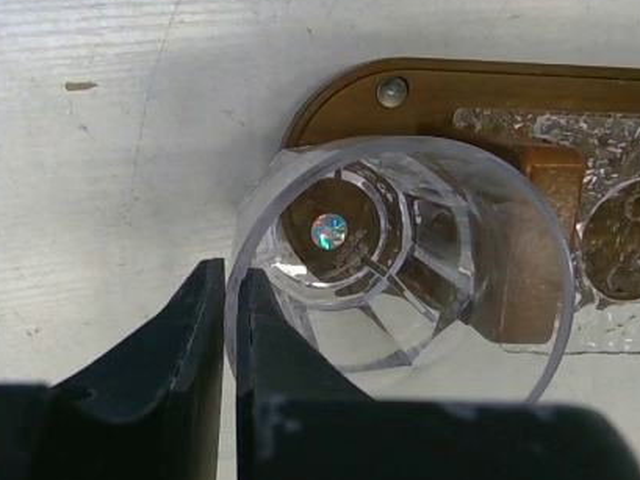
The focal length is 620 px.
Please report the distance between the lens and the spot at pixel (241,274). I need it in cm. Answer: roughly 13.4 cm
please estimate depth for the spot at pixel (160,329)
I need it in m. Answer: roughly 0.099 m
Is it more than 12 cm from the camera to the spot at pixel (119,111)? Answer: yes
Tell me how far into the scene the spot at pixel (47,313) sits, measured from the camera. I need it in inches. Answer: roughly 10.2 in
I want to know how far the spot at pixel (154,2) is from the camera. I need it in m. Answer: roughly 0.233 m
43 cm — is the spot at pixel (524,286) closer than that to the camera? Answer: yes
